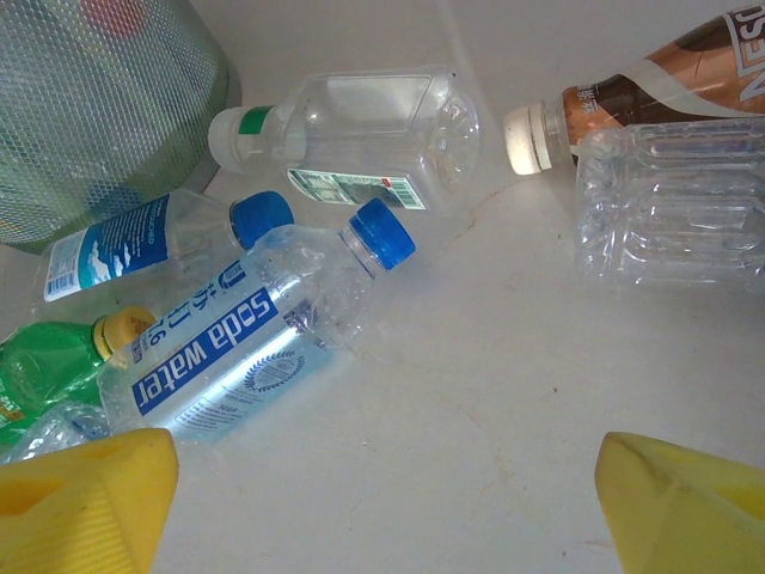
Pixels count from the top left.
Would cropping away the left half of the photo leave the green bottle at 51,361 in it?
No

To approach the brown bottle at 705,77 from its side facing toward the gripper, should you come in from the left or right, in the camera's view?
Left

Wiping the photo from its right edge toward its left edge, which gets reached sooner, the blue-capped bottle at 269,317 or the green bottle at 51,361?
The blue-capped bottle

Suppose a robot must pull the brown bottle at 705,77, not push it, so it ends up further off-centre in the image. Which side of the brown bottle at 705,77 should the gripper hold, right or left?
Right

